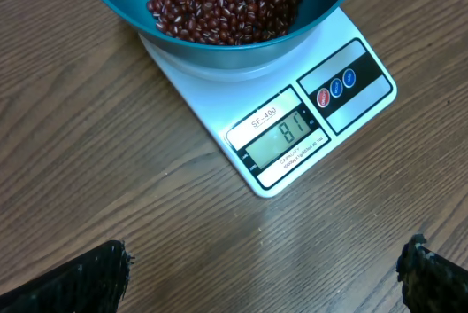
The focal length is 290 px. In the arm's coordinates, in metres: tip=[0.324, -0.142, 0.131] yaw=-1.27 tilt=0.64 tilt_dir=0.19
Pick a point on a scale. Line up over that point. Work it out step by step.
Scale: pixel (356, 44)
Going straight down, the gripper lands at: (252, 228)
Offset right in the picture ≈ 0.083 m
Offset up in the picture ≈ 0.151 m
Picture right, in the arm's axes = (cos(yaw), sin(yaw)) = (cos(-1.27), sin(-1.27)) = (0.296, -0.955)
Picture up, in the arm's axes = (-sin(yaw), cos(yaw)) = (0.955, 0.296)
Move = offset right · picture right + offset up · picture up = 0.083 · (0.296, -0.955) + 0.151 · (0.955, 0.296) = (0.169, -0.035) m
Goal = tip + move = (0.324, -0.142) + (0.169, -0.035) = (0.493, -0.177) m
Distance to move = √(0.169² + (-0.035)²) = 0.173 m
Lined up before moving (within 0.02 m)? 0.173 ≥ 0.02, so no
